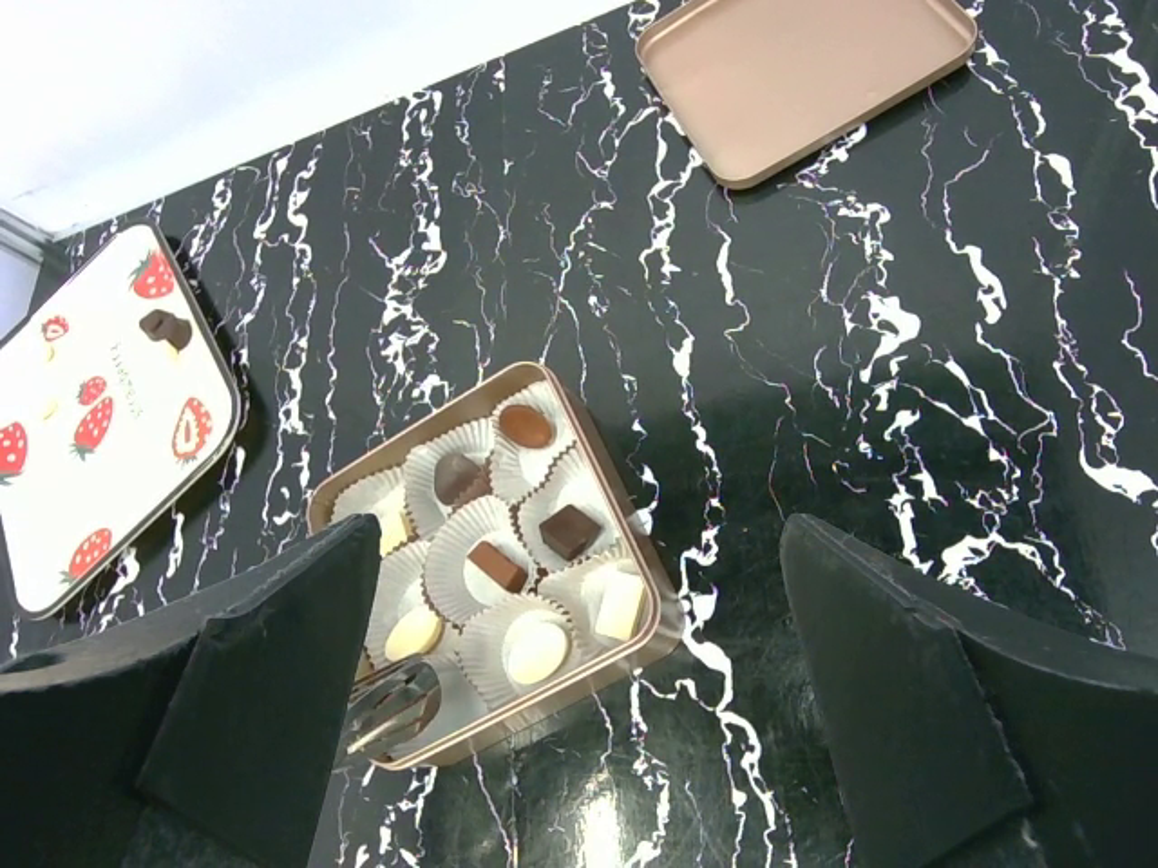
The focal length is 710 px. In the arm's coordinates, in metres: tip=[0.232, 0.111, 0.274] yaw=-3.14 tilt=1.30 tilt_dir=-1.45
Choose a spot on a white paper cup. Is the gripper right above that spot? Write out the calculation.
White paper cup: at (520, 469)
Where the gripper would land: (778, 658)
Gap right in the picture ≈ -0.146 m
Gap up in the picture ≈ 0.121 m
Picture right, in the arm's axes = (cos(yaw), sin(yaw)) = (cos(-3.14), sin(-3.14)) = (-1.000, -0.002)
Picture up, in the arm's axes = (-sin(yaw), cos(yaw)) = (0.002, -1.000)
Move = gap right · picture right + gap up · picture up = -0.146 · (-1.000, -0.002) + 0.121 · (0.002, -1.000) = (0.146, -0.121) m
Target = tip + move = (0.232, 0.111) + (0.146, -0.121) = (0.378, -0.010) m
Length of the move = √(0.146² + (-0.121)²) = 0.190 m
Lined up (within 0.02 m)? 0.190 ≥ 0.02, so no
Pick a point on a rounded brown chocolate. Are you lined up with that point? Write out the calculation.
Rounded brown chocolate: at (456, 471)
Where the gripper would land: (778, 658)
Gap right in the picture ≈ -0.189 m
Gap up in the picture ≈ 0.124 m
Picture right, in the arm's axes = (cos(yaw), sin(yaw)) = (cos(-3.14), sin(-3.14)) = (-1.000, -0.002)
Picture up, in the arm's axes = (-sin(yaw), cos(yaw)) = (0.002, -1.000)
Move = gap right · picture right + gap up · picture up = -0.189 · (-1.000, -0.002) + 0.124 · (0.002, -1.000) = (0.189, -0.124) m
Target = tip + move = (0.232, 0.111) + (0.189, -0.124) = (0.421, -0.013) m
Length of the move = √(0.189² + (-0.124)²) = 0.226 m
Lined up (within 0.02 m)? 0.226 ≥ 0.02, so no
